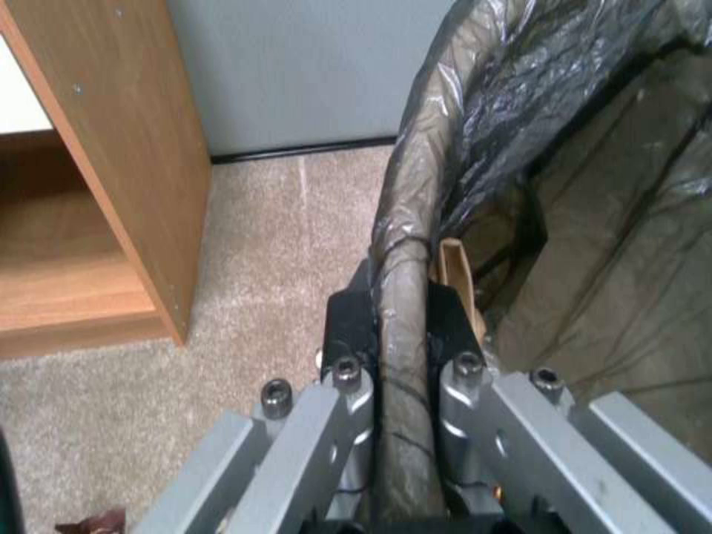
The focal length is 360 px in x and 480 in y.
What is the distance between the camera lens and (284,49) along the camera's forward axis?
585mm

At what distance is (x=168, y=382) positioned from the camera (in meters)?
0.532

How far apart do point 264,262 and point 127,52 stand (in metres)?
0.289

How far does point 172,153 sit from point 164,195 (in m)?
0.054

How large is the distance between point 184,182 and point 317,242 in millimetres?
224

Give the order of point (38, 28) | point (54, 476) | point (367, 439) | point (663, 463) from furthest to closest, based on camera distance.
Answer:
point (54, 476)
point (38, 28)
point (367, 439)
point (663, 463)

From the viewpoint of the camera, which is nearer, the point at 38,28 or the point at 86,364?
the point at 38,28

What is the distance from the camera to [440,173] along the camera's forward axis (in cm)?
12.3

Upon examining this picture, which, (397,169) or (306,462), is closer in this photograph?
(306,462)

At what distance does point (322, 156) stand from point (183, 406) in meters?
0.422

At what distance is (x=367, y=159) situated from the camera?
2.408ft

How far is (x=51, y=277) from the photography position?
0.531 meters

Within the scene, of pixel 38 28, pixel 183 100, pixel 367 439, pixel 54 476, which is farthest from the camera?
pixel 183 100

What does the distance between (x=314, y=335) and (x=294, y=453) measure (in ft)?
1.592

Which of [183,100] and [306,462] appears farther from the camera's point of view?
[183,100]

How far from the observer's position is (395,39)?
58.8 centimetres

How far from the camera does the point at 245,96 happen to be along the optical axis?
63.1 cm

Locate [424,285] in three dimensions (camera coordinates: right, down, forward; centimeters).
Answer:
(2.1, 0.5, 11.3)

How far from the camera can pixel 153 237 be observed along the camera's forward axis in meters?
0.481

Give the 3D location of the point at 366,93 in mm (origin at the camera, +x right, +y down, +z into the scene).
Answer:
(15, -228, 646)

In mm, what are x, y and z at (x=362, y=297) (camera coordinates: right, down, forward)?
(2, 8, 127)

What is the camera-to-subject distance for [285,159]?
2.401 ft

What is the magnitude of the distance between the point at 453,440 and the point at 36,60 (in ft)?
1.282
